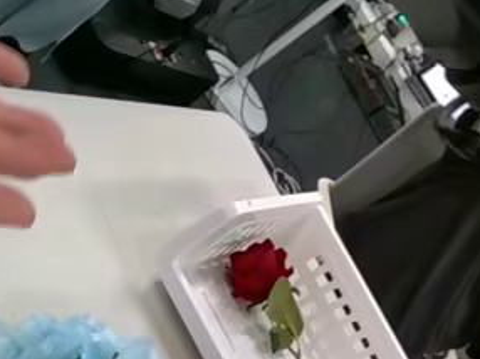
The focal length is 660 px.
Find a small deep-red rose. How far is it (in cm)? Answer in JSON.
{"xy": [250, 275], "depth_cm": 76.1}
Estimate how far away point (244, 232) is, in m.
0.744
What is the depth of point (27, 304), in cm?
54.4
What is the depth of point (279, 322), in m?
0.776
